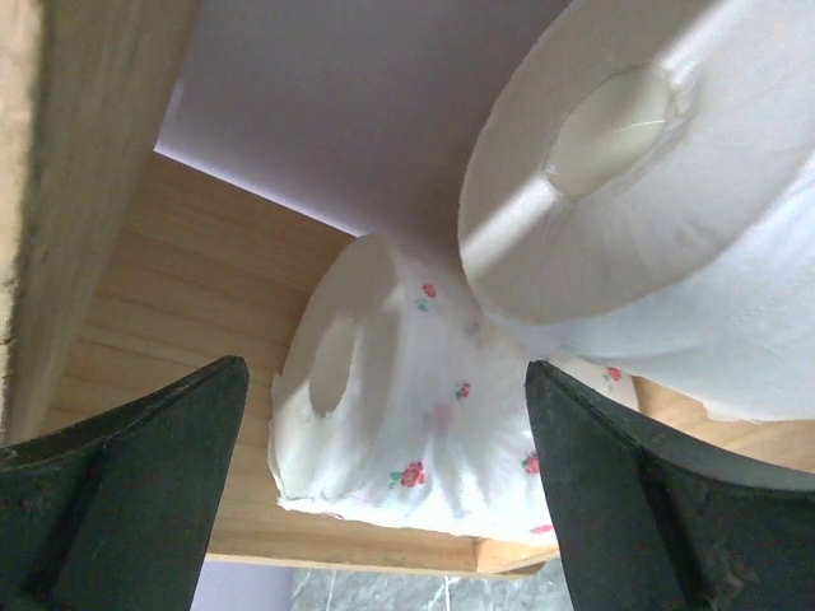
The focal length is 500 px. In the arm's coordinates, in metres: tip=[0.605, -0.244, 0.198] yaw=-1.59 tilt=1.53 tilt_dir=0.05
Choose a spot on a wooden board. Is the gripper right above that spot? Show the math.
Wooden board: at (60, 153)
Where the gripper would land: (415, 373)
Gap right in the image: about 0.050 m (measured parallel to the ground, though from here the point appears left of the landing spot)
Gap up in the image: about -0.020 m (measured parallel to the ground, though from here the point appears above the landing spot)
Image right, in the arm's axes = (cos(yaw), sin(yaw)) = (cos(-1.59), sin(-1.59)) = (-0.019, -1.000)
Image up, in the arm's axes = (-sin(yaw), cos(yaw)) = (1.000, -0.019)
Move = gap right * image right + gap up * image up = 0.050 * (-0.019, -1.000) + (-0.020) * (1.000, -0.019) = (-0.021, -0.050) m
Target = tip + move = (0.605, -0.244) + (-0.021, -0.050) = (0.584, -0.294) m
Distance to move = sqrt((-0.021)^2 + (-0.050)^2) = 0.054 m
Lined up (within 0.02 m)? 0.054 >= 0.02, so no
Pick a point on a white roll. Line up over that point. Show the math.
White roll: at (400, 420)
Where the gripper would land: (415, 373)
Gap right in the image: about -0.007 m
Gap up in the image: about -0.012 m
Image right, in the arm's axes = (cos(yaw), sin(yaw)) = (cos(-1.59), sin(-1.59)) = (-0.019, -1.000)
Image up, in the arm's axes = (-sin(yaw), cos(yaw)) = (1.000, -0.019)
Move = gap right * image right + gap up * image up = -0.007 * (-0.019, -1.000) + (-0.012) * (1.000, -0.019) = (-0.012, 0.007) m
Target = tip + move = (0.605, -0.244) + (-0.012, 0.007) = (0.593, -0.237) m
Distance to move = sqrt((-0.012)^2 + 0.007^2) = 0.014 m
Lined up before the move (within 0.02 m)? 0.014 < 0.02, so yes
